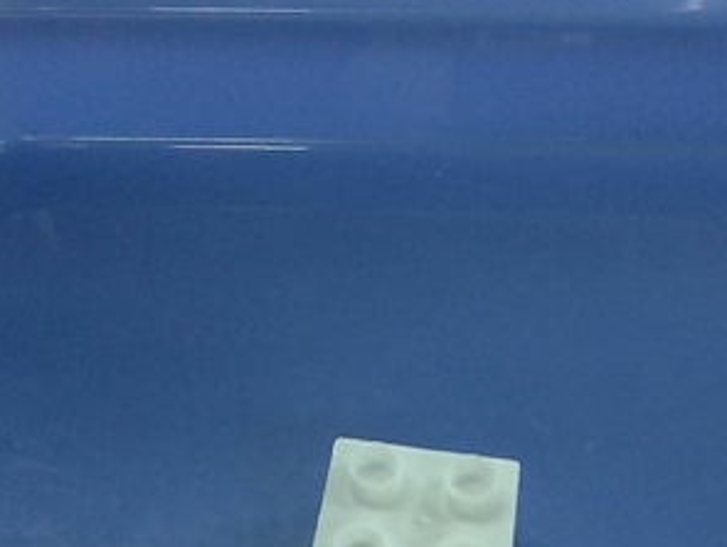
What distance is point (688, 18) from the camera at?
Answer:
27.0 centimeters or so.
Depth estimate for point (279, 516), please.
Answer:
20.9 centimeters or so.
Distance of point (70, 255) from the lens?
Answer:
Somewhere near 25.7 centimeters.
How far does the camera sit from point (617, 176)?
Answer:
The camera is 27.6 centimeters from point (617, 176).
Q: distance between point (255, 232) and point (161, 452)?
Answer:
About 6.3 centimeters, straight-line.
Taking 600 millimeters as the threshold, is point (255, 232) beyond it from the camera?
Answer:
No
